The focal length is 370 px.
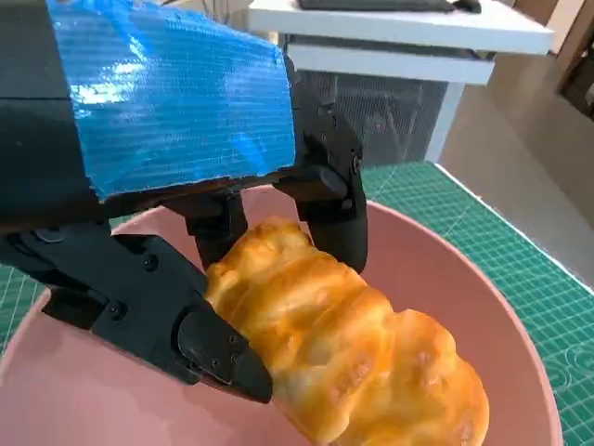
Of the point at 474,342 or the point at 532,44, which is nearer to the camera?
the point at 474,342

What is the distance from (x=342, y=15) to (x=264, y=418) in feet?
2.650

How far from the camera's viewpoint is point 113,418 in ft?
0.525

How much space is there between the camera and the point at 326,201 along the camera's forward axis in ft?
0.423

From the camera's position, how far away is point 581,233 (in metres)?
1.443

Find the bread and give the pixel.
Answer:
(343, 358)

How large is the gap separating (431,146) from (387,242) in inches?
41.00

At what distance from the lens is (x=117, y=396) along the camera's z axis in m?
0.165

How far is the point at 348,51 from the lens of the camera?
83.3 centimetres

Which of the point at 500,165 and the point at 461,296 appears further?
the point at 500,165

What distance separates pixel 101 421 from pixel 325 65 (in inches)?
33.67

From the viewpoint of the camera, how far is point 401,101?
1063mm

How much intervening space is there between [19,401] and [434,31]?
2.956 feet

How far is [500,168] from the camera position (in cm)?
180.7

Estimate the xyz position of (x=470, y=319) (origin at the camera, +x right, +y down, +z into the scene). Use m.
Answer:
(0.084, 0.045, 0.175)

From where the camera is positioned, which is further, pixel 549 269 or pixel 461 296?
pixel 549 269

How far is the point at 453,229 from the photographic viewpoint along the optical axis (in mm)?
344

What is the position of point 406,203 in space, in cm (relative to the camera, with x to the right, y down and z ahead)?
(11.3, -2.3, 37.4)
